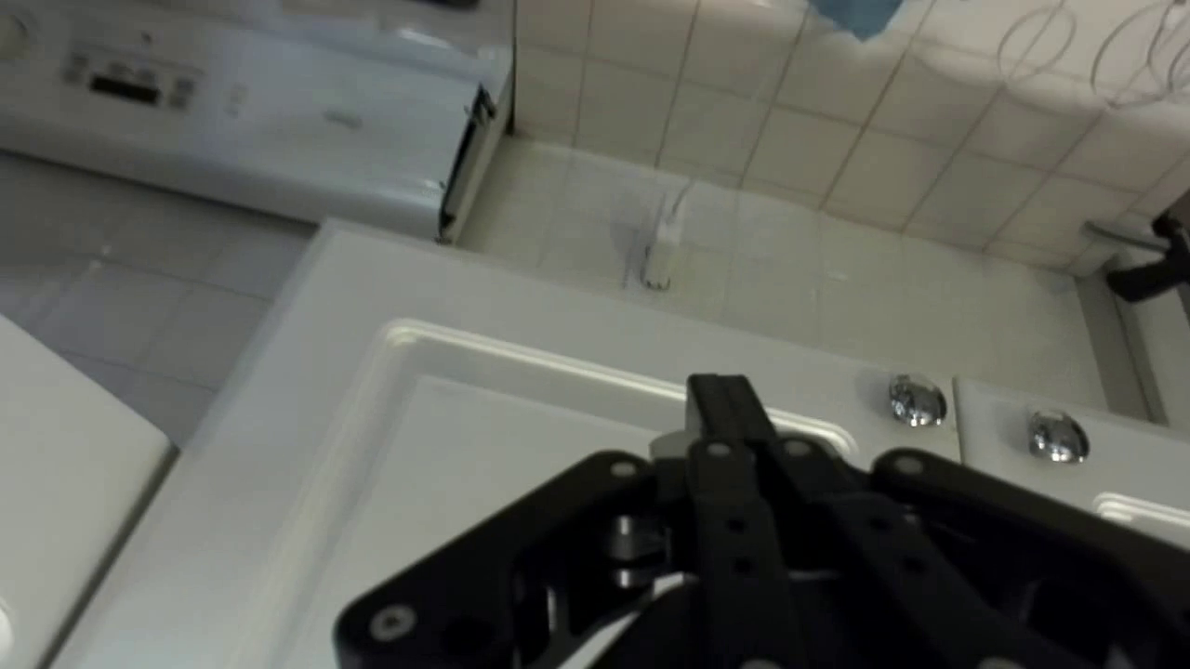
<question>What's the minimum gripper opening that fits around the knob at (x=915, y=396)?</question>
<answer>roughly 2.8 centimeters</answer>
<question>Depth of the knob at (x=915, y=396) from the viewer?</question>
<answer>roughly 36.4 centimeters</answer>
